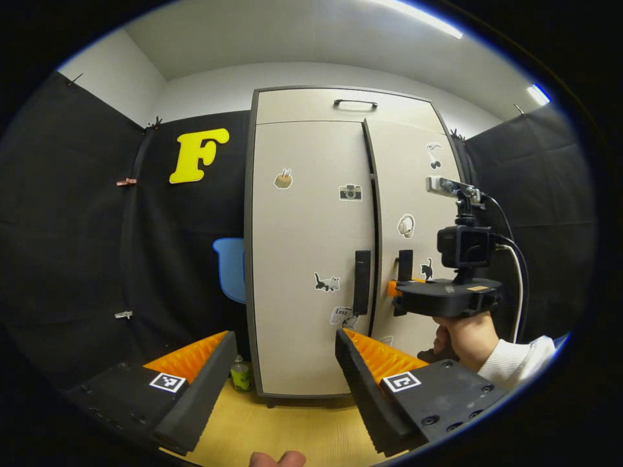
Input: Work out how far the spot at [219, 331] is from the spot at [409, 338].
A: 37.4 cm
B: 17.7 cm
C: 79.2 cm
Output: C
Input: Of the two, the spot at [206, 227] and the spot at [376, 320], which one is farther back?
A: the spot at [376, 320]
B: the spot at [206, 227]
Output: B
Input: Please report the distance between the lens and the spot at [219, 331].
A: 50.3 cm
B: 32.4 cm
C: 20.8 cm
D: 78.2 cm
Output: D
Input: Where along the depth axis is the spot at [409, 338], counting from the camera?
A: 77.8 cm
B: 40.9 cm
Output: B
Input: Which of the spot at [267, 344] and the spot at [148, 320] is at the greater distance from the camera?
A: the spot at [148, 320]
B: the spot at [267, 344]
Output: A
Input: Say the depth of the spot at [394, 255].
A: 86.8 cm
B: 41.8 cm
Output: B
Input: Find the distance between the spot at [267, 344] and the spot at [148, 320].
A: 77.6 cm
B: 367.3 cm
C: 168.8 cm
Output: A
Input: Can you estimate how far the spot at [376, 320] is from the spot at [394, 255]?
A: 7.8 cm
B: 16.6 cm
Output: B
